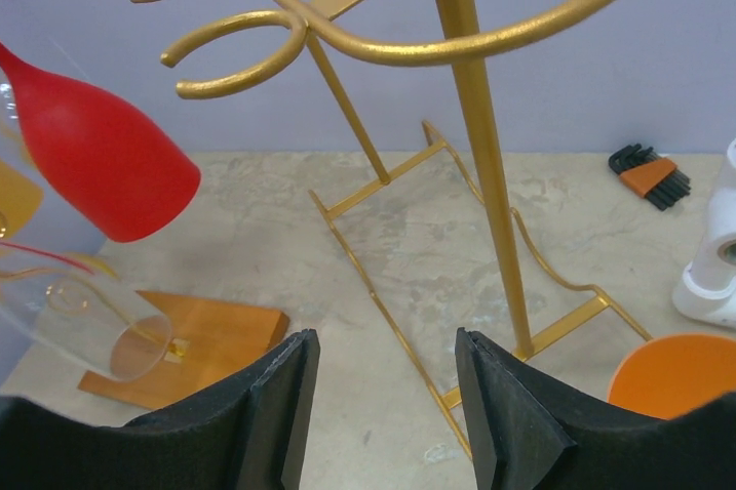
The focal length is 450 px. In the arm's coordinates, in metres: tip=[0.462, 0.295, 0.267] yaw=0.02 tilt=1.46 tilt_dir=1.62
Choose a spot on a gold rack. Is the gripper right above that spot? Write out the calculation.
Gold rack: pixel (467, 46)
Spot straight below the gripper: (485, 467)
Offset right in the picture: about 0.042 m, ignoring height (the point only appears left of the landing spot because of the viewpoint)
Offset up in the picture: about 0.011 m
Picture right, in the arm's axes = (cos(yaw), sin(yaw)) = (cos(0.02), sin(0.02)) = (1.000, 0.020)
Picture up, in the arm's axes = (-sin(yaw), cos(yaw)) = (-0.020, 1.000)
Move = offset right * picture right + offset up * picture up = 0.042 * (1.000, 0.020) + 0.011 * (-0.020, 1.000) = (0.042, 0.012) m
New position = tip + move = (0.462, 0.295) + (0.042, 0.012) = (0.504, 0.307) m
Distance to move = sqrt(0.042^2 + 0.012^2) = 0.044 m
Lined up (within 0.02 m)? 0.044 >= 0.02, so no
